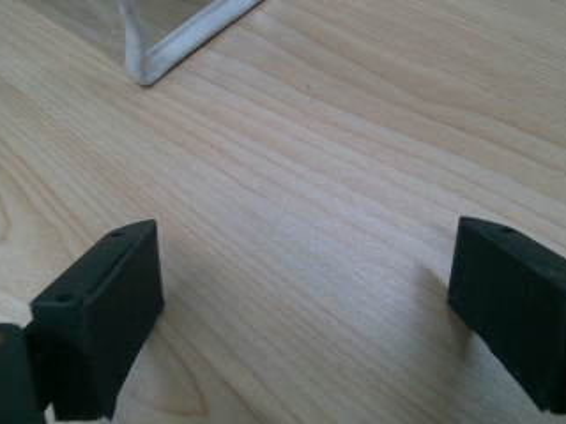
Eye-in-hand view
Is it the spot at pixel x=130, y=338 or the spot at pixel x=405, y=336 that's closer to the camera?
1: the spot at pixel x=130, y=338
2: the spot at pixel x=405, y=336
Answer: 1
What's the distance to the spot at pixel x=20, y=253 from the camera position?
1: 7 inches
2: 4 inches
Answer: 2
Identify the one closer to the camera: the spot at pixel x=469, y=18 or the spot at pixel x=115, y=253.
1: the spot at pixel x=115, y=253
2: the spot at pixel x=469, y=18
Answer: 1
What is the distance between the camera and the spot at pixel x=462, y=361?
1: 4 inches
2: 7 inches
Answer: 1
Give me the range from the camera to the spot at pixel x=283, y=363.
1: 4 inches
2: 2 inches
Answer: 1
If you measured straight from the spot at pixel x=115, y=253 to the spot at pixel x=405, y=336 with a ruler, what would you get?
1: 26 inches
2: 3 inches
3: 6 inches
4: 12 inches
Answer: 2
